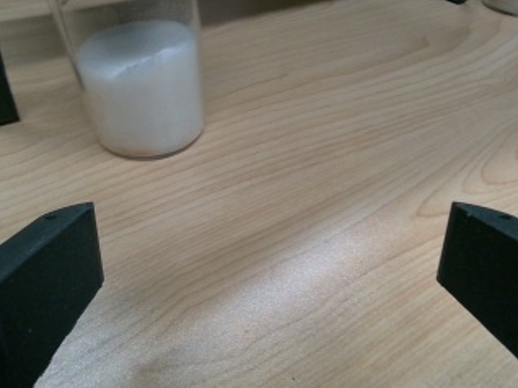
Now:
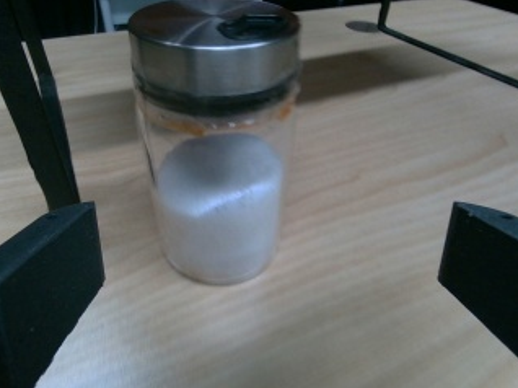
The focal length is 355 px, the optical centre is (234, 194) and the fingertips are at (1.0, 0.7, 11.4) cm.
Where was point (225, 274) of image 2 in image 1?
[150, 146]
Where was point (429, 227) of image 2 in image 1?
[346, 109]
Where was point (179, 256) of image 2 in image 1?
[106, 131]
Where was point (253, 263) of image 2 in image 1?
[176, 133]
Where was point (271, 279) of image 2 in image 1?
[196, 153]
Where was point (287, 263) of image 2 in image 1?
[212, 140]
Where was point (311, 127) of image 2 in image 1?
[246, 37]
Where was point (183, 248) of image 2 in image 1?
[107, 120]
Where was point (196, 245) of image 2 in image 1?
[117, 112]
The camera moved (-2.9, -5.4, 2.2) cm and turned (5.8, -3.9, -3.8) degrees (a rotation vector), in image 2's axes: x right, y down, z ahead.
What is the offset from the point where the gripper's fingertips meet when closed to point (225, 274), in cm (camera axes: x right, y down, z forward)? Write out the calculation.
Same point in image 1: (150, 146)
Lens distortion: small
Without the rotation = (150, 146) rotated by (-5.8, 3.9, 3.8) degrees = (178, 178)
Parallax in y = 178 - 274 = -96 px
Pixels from centre = 178 - 194 = -16 px
Depth = (focal length · move down - pixels from centre · move ahead) / parallax = (355 · (-5.4) - (-16) · 2.2) / (-96) = (-1917 - (-35.2)) / (-96) = -1881.8 / (-96) = 19.6 cm
Right of the camera = (x - centre x) · depth / focal length = (225 - 234) · 19.6 / 355 = -0.5 cm
Down from the camera = (y - centre y) · depth / focal length = (274 - 194) · 19.6 / 355 = 4.4 cm
From the fingertips = (right, down, depth) - fingertips = (-0.5, 4.4, 19.6) - (1.0, 0.7, 11.4) = (-1.5, 3.7, 8.2) cm
Would closing now pinch that exact spot? no
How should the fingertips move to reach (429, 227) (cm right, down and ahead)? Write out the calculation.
Same point in image 1: (346, 109)
Lens distortion: small
Without the rotation = (346, 109) rotated by (-5.8, 3.9, 3.8) degrees = (375, 153)
Parallax in y = 153 - 227 = -74 px
Pixels from centre = 153 - 194 = -41 px
Depth = (focal length · move down - pixels from centre · move ahead) / parallax = (355 · (-5.4) - (-41) · 2.2) / (-74) = (-1917 - (-90.2)) / (-74) = -1826.8 / (-74) = 24.7 cm
Right of the camera = (x - centre x) · depth / focal length = (429 - 234) · 24.7 / 355 = 13.6 cm
Down from the camera = (y - centre y) · depth / focal length = (227 - 194) · 24.7 / 355 = 2.3 cm
From the fingertips = (right, down, depth) - fingertips = (13.6, 2.3, 24.7) - (1.0, 0.7, 11.4) = (12.6, 1.6, 13.3) cm
Would closing now pinch that exact spot? no
